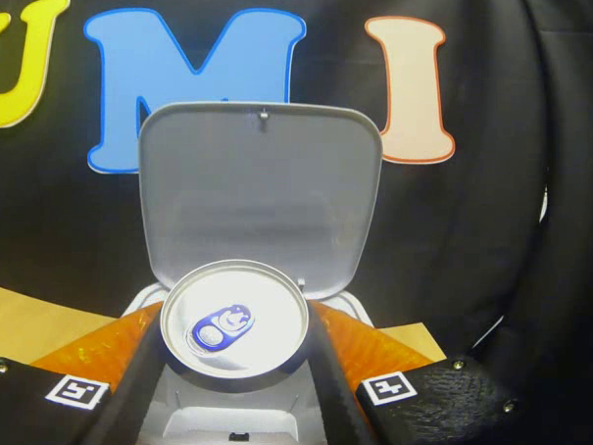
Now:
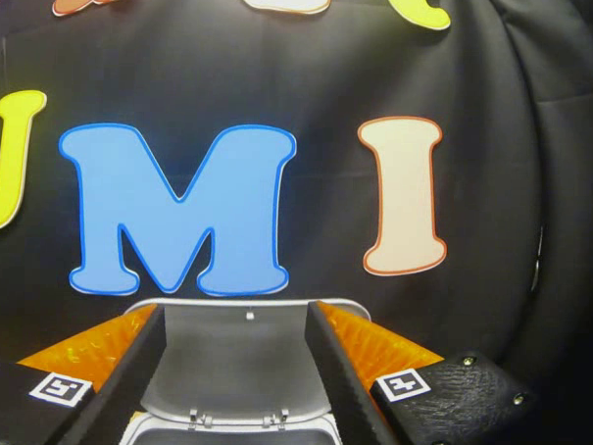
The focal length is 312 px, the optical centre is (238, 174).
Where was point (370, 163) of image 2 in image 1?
[378, 53]
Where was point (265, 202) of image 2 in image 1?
[277, 78]
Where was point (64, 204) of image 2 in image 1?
[85, 88]
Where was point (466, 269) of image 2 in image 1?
[473, 170]
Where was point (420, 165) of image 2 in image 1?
[426, 60]
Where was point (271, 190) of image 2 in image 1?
[283, 65]
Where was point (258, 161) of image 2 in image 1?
[270, 39]
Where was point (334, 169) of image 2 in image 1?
[343, 55]
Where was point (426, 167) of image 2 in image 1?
[431, 62]
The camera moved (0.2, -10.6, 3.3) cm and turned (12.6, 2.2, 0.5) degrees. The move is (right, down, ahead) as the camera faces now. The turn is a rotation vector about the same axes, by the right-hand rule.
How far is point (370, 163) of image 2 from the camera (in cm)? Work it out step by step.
Same point in image 1: (378, 53)
Lens distortion: too large to triangulate
Depth by eye ≈ 45.4 cm
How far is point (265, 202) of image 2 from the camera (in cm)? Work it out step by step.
Same point in image 1: (277, 78)
Lens distortion: too large to triangulate
Depth by eye ≈ 43.7 cm
